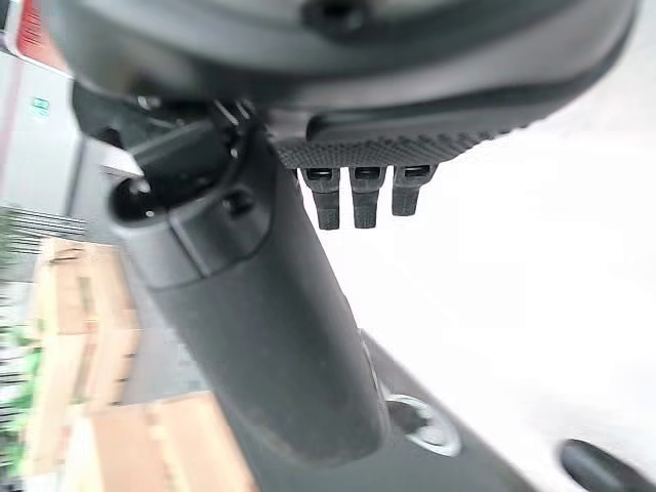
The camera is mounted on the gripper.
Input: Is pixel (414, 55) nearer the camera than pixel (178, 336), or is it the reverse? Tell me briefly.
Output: The nearer to the camera, of pixel (414, 55) and pixel (178, 336), is pixel (414, 55).
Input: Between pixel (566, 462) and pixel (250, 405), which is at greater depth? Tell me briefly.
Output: From the camera's viewpoint, the farther of pixel (566, 462) and pixel (250, 405) is pixel (566, 462).
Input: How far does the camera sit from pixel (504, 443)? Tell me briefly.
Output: Pixel (504, 443) is at a depth of 0.520 metres.
